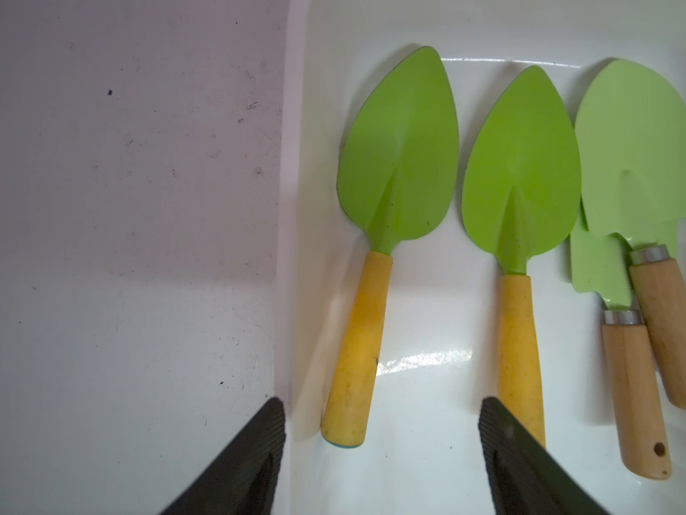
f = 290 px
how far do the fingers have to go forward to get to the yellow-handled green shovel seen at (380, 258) 8cm.
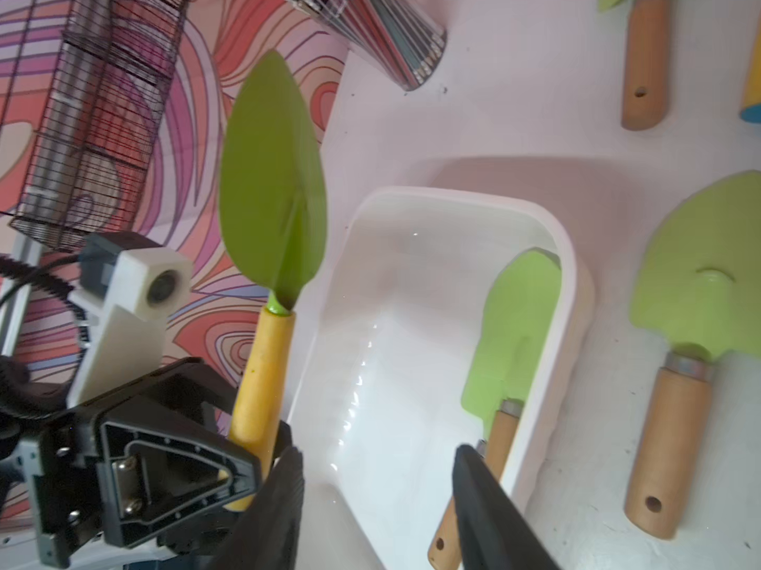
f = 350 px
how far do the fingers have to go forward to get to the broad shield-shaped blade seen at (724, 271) 10cm.
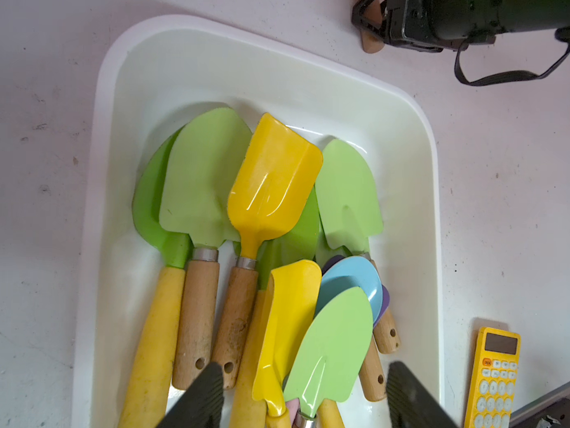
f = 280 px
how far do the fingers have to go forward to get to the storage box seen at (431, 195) 16cm.
